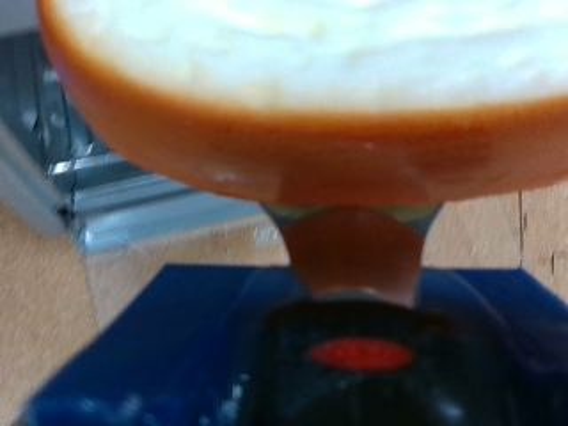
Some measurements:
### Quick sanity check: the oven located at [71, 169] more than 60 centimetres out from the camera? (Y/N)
N

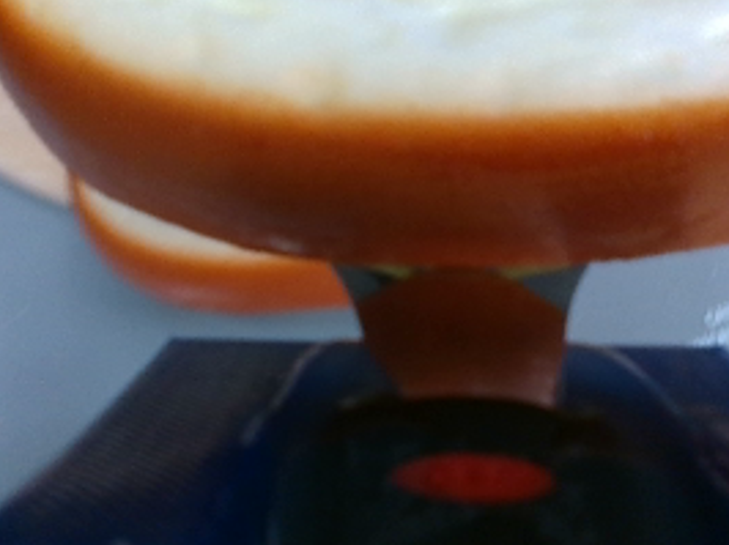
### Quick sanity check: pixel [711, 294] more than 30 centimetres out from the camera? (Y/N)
N

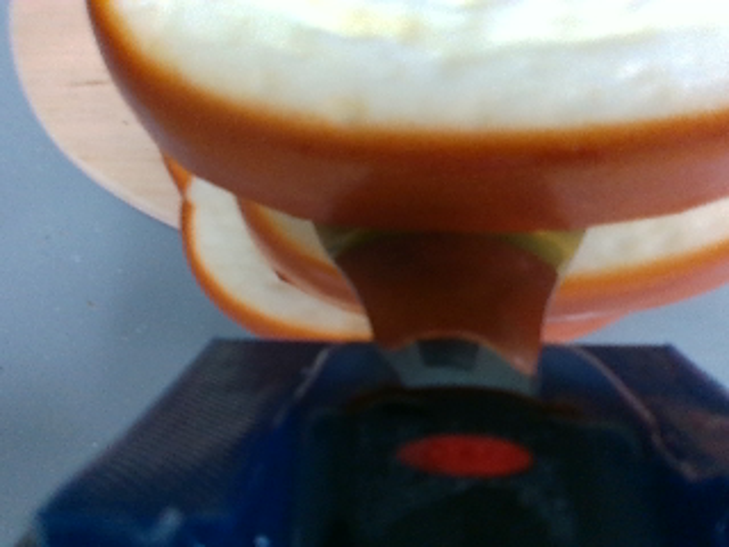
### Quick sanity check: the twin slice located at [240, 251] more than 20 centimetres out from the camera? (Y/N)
N

